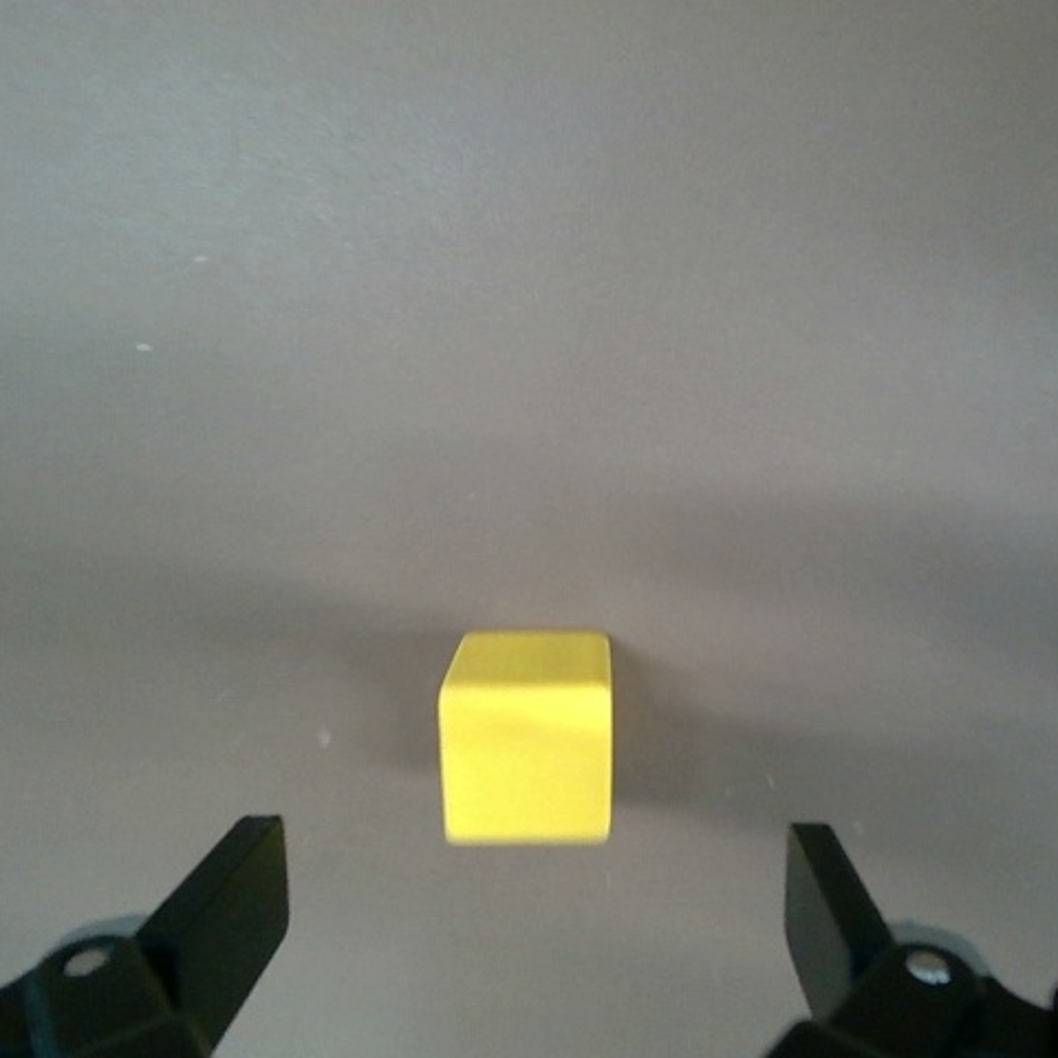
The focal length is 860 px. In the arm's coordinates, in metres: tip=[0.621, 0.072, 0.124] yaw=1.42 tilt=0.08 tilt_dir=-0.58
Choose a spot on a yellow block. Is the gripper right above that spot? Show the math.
Yellow block: pixel (523, 699)
Going straight down, the gripper lands at: (568, 690)
Offset right in the image: about -0.013 m
Offset up in the image: about -0.001 m
Image right, in the arm's axes = (cos(yaw), sin(yaw)) = (cos(1.42), sin(1.42)) = (0.150, 0.989)
Image up, in the arm's axes = (-sin(yaw), cos(yaw)) = (-0.989, 0.150)
Move = offset right * image right + offset up * image up = -0.013 * (0.150, 0.989) + (-0.001) * (-0.989, 0.150) = (-0.001, -0.013) m
Target = tip + move = (0.621, 0.072) + (-0.001, -0.013) = (0.620, 0.059) m
Distance to move = sqrt((-0.001)^2 + (-0.013)^2) = 0.013 m
Lined up (within 0.02 m)? 0.013 < 0.02, so yes
